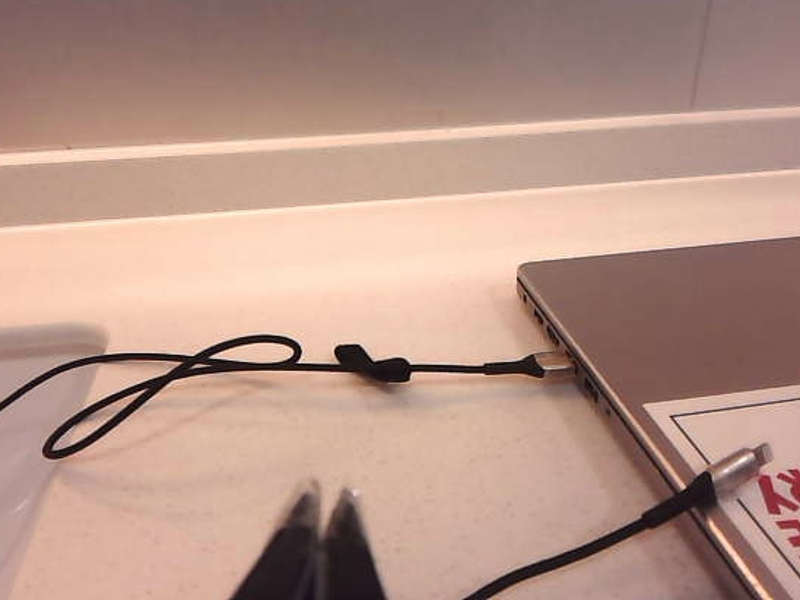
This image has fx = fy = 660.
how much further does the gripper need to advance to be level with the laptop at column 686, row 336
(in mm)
190 millimetres
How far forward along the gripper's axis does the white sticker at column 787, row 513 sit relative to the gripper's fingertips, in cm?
8.4 centimetres
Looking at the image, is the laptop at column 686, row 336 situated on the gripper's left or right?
right
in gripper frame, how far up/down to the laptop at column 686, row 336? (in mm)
107 millimetres down
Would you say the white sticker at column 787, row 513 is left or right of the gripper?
right
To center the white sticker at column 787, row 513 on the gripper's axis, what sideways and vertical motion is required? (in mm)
138 millimetres right, then 100 millimetres down
